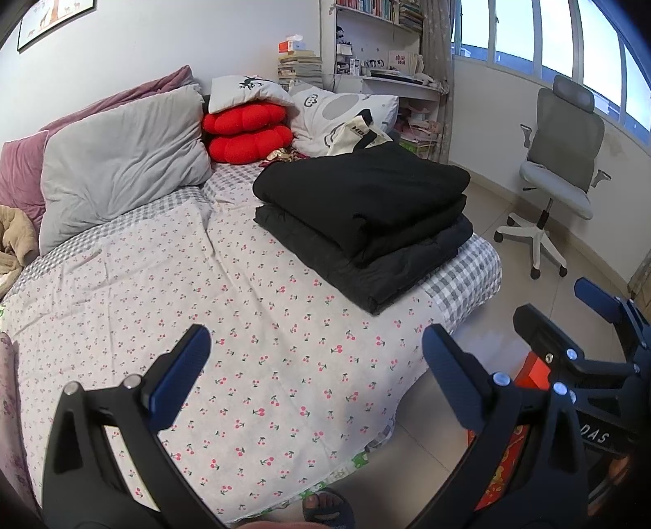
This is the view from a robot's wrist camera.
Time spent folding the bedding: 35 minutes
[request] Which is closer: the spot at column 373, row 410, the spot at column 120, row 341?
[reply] the spot at column 373, row 410
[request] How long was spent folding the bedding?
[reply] 35 minutes
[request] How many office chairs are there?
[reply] There is one office chair.
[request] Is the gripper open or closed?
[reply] The gripper is open.
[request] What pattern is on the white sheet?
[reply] Small red and pink flowers
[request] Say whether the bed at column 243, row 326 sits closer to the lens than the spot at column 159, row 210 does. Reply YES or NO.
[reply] YES
